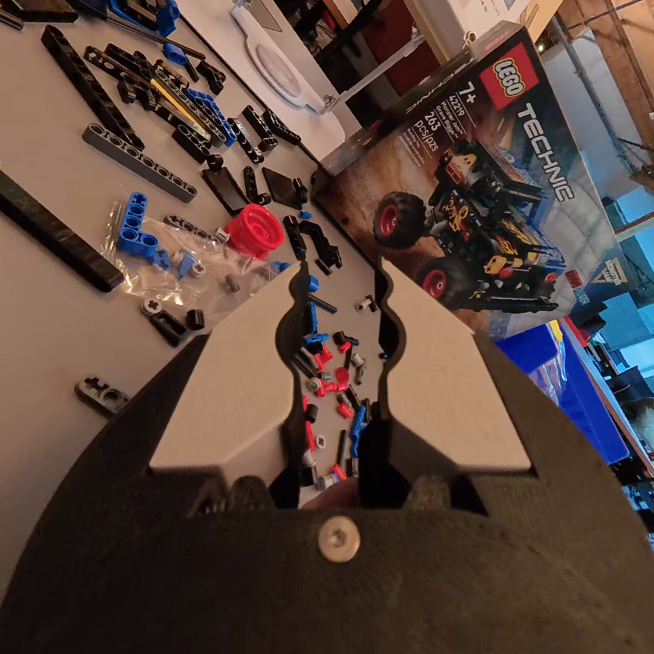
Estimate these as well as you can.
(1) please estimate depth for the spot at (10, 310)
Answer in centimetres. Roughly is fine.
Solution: 12
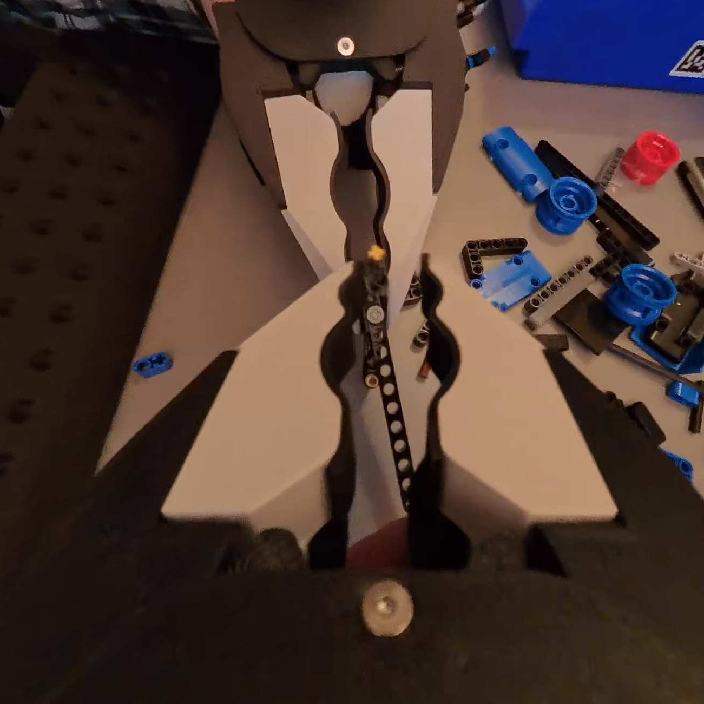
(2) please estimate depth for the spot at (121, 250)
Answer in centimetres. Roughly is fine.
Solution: 22
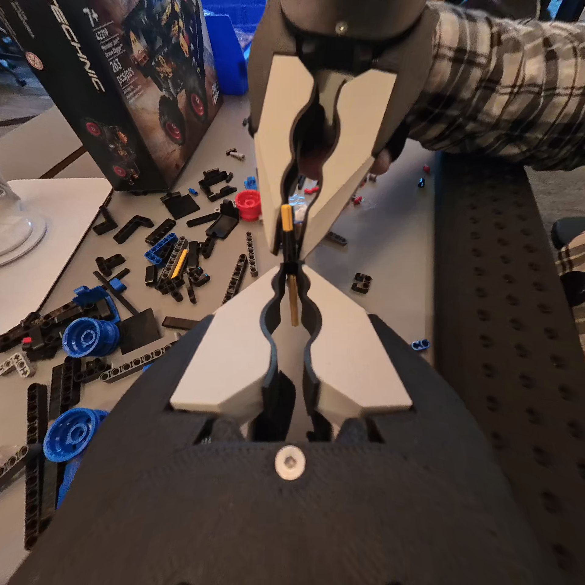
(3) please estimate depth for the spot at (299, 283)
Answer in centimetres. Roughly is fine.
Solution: 13
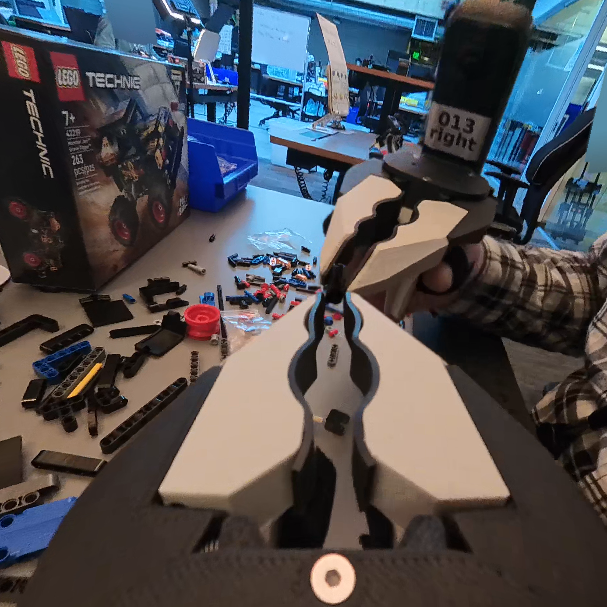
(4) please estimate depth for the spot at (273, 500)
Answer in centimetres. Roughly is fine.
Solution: 7
